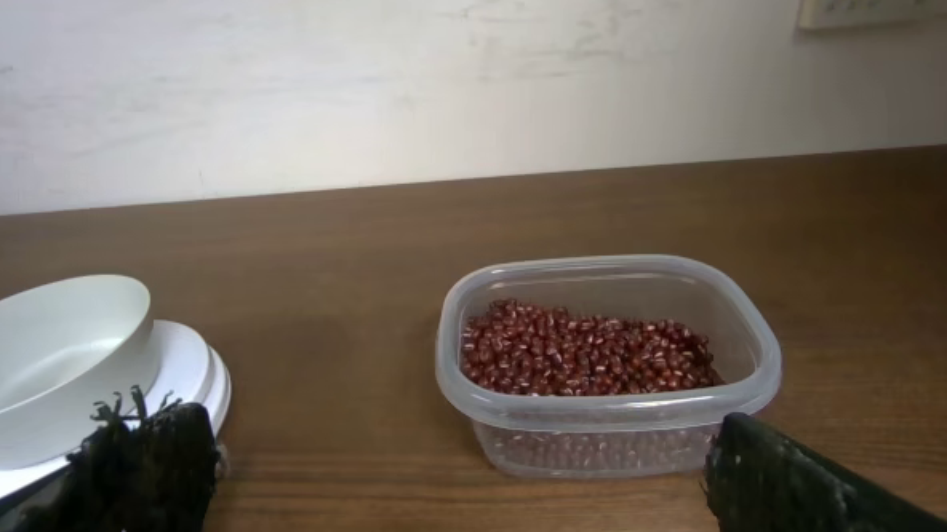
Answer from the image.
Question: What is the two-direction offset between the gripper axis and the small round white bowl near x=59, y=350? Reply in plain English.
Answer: Aligning the claw with the small round white bowl near x=59, y=350 in the tool frame takes 262 mm left and 126 mm down.

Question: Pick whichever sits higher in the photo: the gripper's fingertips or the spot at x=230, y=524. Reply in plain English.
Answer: The gripper's fingertips are higher in the photo.

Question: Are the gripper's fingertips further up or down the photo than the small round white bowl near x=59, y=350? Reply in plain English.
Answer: In the photo, the gripper's fingertips appear further down.

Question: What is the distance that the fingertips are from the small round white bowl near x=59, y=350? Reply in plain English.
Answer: The gap from the gripper tips to the small round white bowl near x=59, y=350 is around 350 mm.

